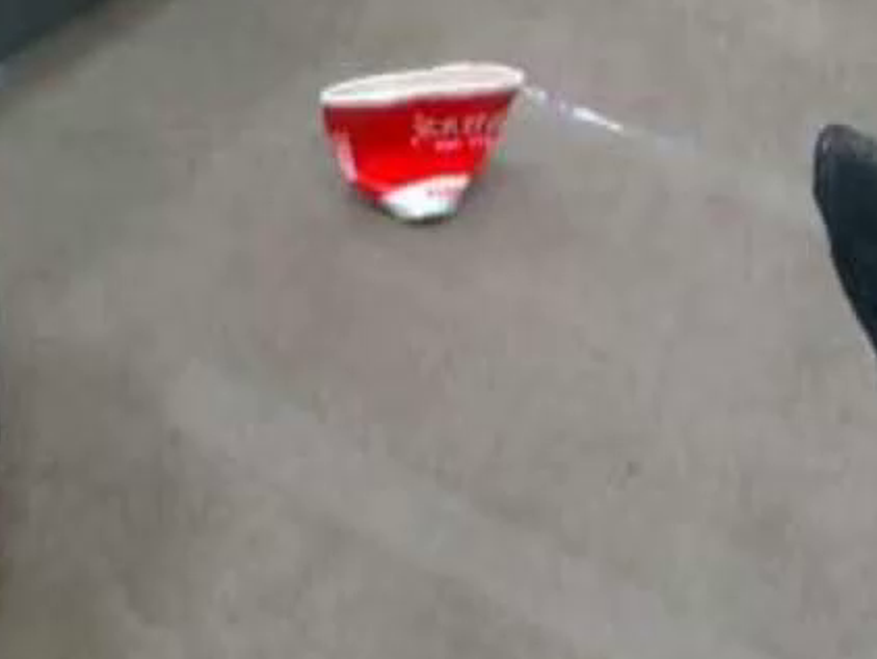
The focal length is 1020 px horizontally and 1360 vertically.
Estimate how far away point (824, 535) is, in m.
0.602
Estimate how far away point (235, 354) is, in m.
0.722
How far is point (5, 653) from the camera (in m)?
0.553
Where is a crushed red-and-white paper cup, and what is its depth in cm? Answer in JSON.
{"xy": [414, 136], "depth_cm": 81.6}
